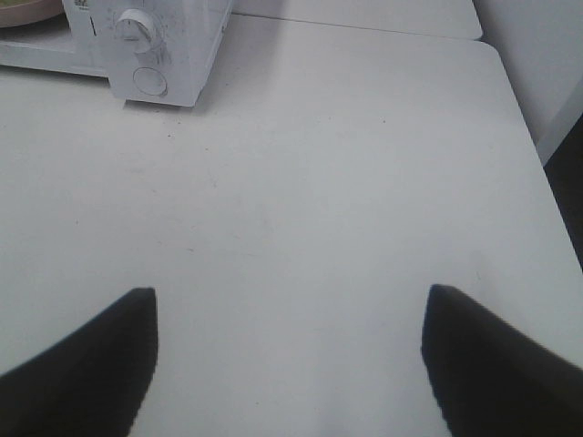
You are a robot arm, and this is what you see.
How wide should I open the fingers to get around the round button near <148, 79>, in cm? 3.5
